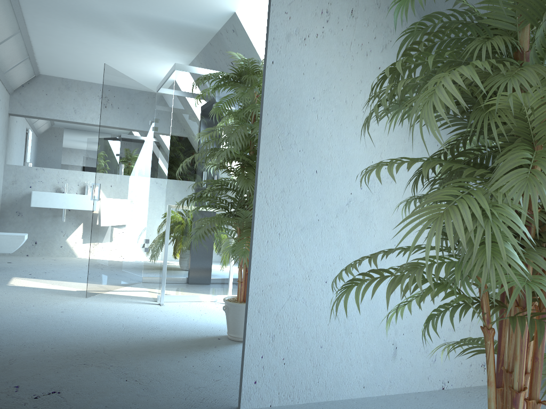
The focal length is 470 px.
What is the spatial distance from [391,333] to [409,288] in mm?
1418

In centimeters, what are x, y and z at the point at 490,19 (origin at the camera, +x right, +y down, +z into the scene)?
(58, -49, 126)

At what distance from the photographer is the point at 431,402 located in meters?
2.32

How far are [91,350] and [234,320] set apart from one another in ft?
1.93

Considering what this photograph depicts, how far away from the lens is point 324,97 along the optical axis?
2.20 m

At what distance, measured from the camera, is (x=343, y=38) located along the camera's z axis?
224cm

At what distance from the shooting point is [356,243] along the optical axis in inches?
90.1

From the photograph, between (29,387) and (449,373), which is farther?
(449,373)

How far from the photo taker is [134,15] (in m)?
1.88

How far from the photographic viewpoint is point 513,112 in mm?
1100

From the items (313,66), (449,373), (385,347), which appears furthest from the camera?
(449,373)

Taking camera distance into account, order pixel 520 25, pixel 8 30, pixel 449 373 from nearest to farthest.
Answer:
pixel 520 25
pixel 8 30
pixel 449 373

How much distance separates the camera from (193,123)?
78.1 inches

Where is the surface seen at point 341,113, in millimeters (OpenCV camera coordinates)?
(325, -433, 2241)

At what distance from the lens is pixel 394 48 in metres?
2.35

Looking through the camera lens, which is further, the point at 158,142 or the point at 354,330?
the point at 354,330

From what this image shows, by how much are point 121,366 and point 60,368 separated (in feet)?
0.73

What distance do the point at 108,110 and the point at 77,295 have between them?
28.7 inches

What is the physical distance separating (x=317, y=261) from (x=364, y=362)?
1.90ft

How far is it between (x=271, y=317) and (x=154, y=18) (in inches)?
53.7

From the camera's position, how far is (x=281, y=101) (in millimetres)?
2120

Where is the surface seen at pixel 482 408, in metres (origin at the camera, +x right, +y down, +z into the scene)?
(1.01, 0.99, 2.29)

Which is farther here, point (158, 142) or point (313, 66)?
point (313, 66)
